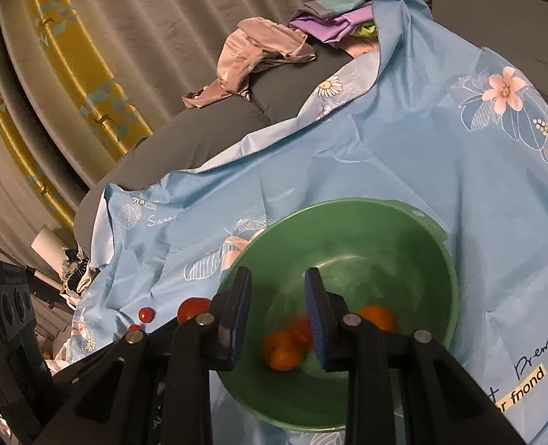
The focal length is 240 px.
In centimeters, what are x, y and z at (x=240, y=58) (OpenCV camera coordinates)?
(-8.4, -39.8, 47.4)

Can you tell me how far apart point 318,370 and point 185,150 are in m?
0.56

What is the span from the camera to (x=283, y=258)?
26.3cm

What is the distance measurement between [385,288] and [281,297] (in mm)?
118

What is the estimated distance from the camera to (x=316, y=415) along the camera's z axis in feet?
0.46

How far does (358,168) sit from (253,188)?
21.0 cm

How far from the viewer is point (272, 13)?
2.362 feet

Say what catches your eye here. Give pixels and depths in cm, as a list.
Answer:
- blurred red fruit (301,332): 21.2 cm

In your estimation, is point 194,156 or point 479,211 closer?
point 479,211

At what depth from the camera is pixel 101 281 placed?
563 millimetres

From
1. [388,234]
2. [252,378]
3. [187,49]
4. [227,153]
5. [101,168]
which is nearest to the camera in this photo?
[252,378]

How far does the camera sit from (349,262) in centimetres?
25.2

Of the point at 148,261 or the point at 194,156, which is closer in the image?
the point at 148,261

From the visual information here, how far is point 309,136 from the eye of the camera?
506 mm

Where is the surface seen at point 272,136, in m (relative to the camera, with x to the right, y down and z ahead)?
(-0.003, -0.196, 0.518)

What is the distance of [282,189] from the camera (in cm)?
42.1

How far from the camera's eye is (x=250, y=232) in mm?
366

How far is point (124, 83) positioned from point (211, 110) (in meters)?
0.63
